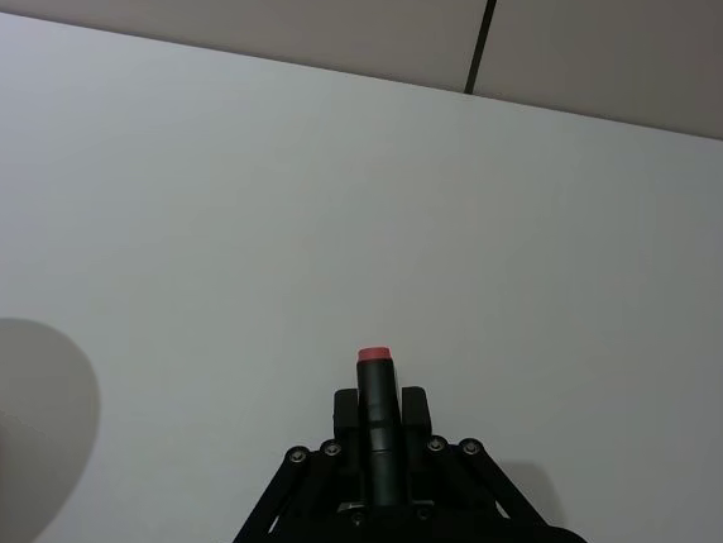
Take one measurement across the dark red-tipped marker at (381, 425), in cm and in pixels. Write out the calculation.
Real size ≈ 1.2 cm
Edges: (361, 428), (399, 424)
Size in the image = √((399 - 361)² + (428 - 424)²) = 38 px
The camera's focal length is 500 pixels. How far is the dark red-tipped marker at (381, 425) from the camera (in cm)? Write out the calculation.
Distance from the camera = focal length × real size / size in the image = 500 × 1.2 / 38 = 15.8 cm
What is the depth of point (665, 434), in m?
0.188
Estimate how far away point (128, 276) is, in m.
0.220
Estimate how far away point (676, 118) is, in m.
0.277
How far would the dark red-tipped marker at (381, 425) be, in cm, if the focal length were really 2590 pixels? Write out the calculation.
Distance from the camera = focal length × real size / size in the image = 2590 × 1.2 / 38 = 81.8 cm
